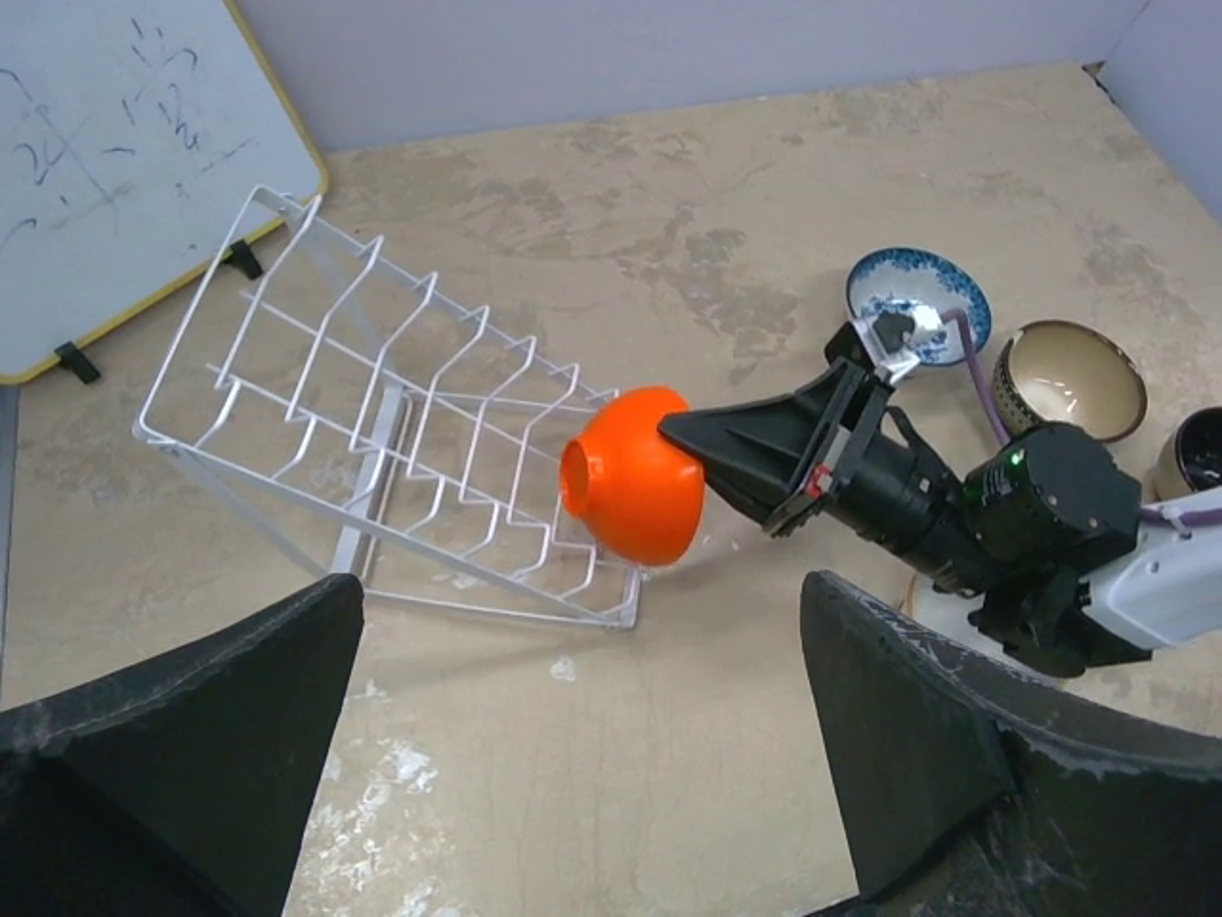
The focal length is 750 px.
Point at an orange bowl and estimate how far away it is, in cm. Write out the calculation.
Position in the image: (631, 486)
Opposite edges: (611, 401), (651, 564)
Apparent span = √((651 − 611)² + (564 − 401)²) = 168 px
Physical span ≈ 9.7 cm
Distance from the camera = focal length × physical span ÷ apparent span = 750 × 9.7 ÷ 168 = 43.3 cm
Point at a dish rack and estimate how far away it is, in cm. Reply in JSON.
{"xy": [358, 411], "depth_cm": 56.4}
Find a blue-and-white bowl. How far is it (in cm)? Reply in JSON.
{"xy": [892, 277], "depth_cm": 62.7}
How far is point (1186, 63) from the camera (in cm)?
80.0
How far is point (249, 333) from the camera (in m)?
0.587
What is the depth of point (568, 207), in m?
0.685
